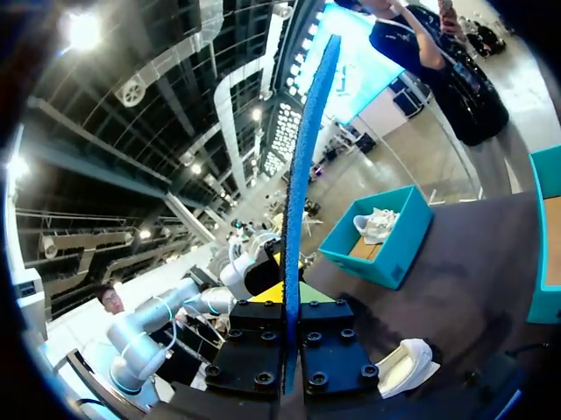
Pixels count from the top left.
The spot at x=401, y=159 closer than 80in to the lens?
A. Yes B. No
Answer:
B
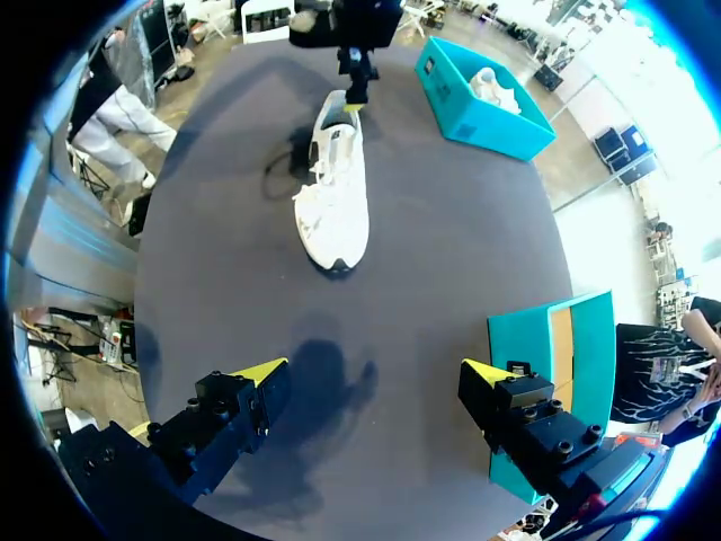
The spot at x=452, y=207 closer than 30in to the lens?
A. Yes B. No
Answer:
A
